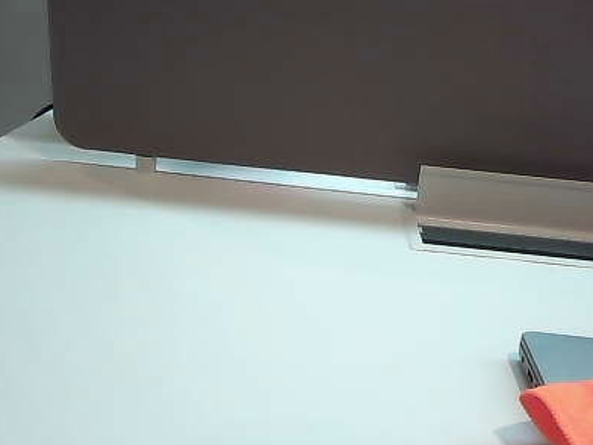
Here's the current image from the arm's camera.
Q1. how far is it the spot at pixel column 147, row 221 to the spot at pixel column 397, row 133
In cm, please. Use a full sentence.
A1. The spot at pixel column 147, row 221 and the spot at pixel column 397, row 133 sit about 29.5 cm from each other.

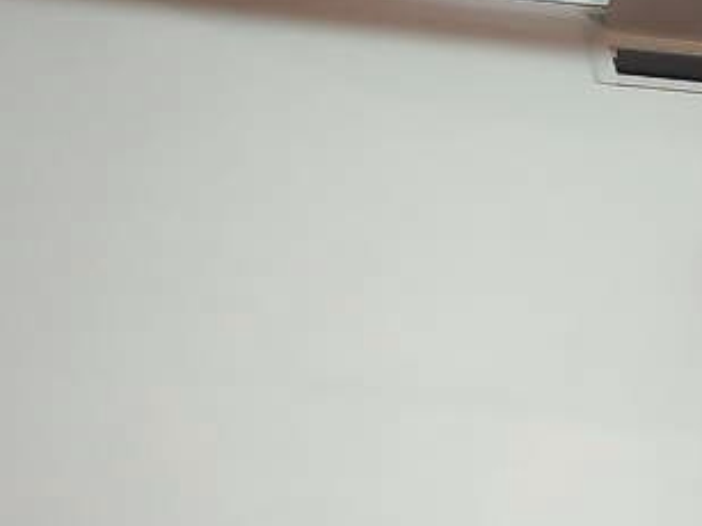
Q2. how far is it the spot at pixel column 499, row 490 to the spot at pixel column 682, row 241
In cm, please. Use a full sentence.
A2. The spot at pixel column 499, row 490 and the spot at pixel column 682, row 241 sit about 19.6 cm from each other.

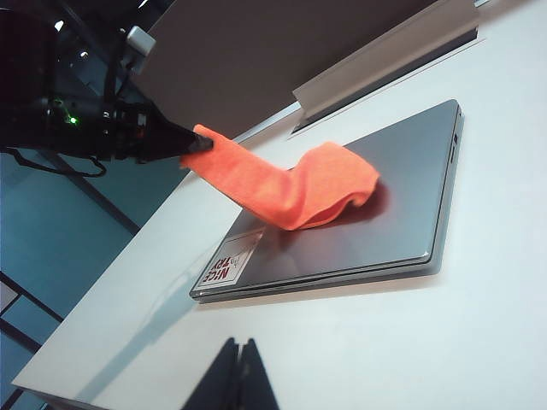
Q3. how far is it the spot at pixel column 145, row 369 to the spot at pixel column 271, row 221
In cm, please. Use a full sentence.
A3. The spot at pixel column 145, row 369 and the spot at pixel column 271, row 221 sit about 23.8 cm from each other.

